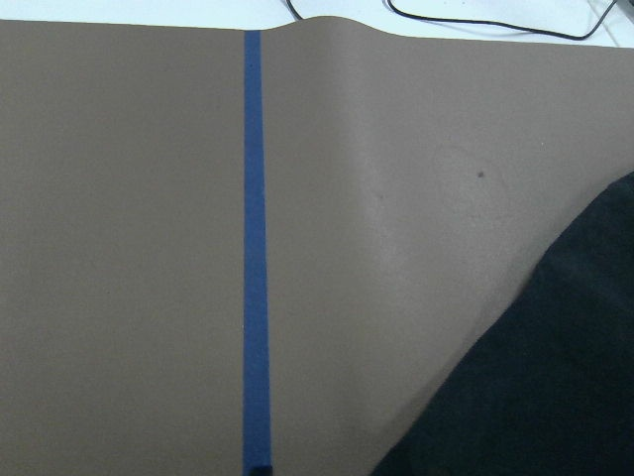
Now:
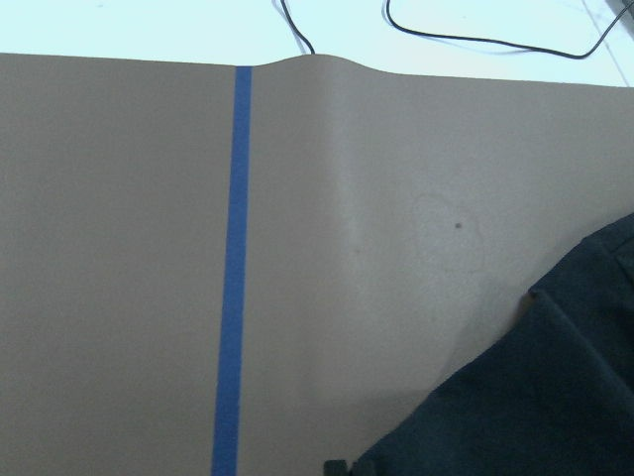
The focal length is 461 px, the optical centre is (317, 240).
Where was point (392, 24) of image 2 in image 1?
[393, 9]
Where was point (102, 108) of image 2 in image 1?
[111, 70]
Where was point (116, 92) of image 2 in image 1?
[124, 55]
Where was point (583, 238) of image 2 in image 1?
[609, 185]
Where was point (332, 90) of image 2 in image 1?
[343, 51]
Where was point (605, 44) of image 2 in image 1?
[604, 26]
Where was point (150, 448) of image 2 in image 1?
[173, 395]
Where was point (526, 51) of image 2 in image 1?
[527, 33]
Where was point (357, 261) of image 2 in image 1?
[380, 209]
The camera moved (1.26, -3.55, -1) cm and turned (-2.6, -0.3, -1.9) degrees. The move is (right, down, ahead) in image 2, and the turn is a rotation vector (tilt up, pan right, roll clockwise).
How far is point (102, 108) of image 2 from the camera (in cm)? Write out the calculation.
Match in image 1: (111, 70)
Lens distortion: small
Without the rotation = (111, 70) rotated by (2.6, 0.3, 1.9) degrees = (116, 39)
Parallax in y = 39 - 108 = -69 px
Pixels from centre = 39 - 240 = -201 px
Depth = (focal length * move down - pixels from centre * move ahead) / parallax = (461 * (-3.55) - (-201) * (-1)) / (-69) = (-1636.55 - 201) / (-69) = -1837.55 / (-69) = 26.6 cm
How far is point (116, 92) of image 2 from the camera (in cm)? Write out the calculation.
Match in image 1: (124, 55)
Lens distortion: small
Without the rotation = (124, 55) rotated by (2.6, 0.3, 1.9) degrees = (130, 24)
Parallax in y = 24 - 92 = -68 px
Pixels from centre = 24 - 240 = -216 px
Depth = (focal length * move down - pixels from centre * move ahead) / parallax = (461 * (-3.55) - (-216) * (-1)) / (-68) = (-1636.55 - 216) / (-68) = -1852.55 / (-68) = 27.2 cm
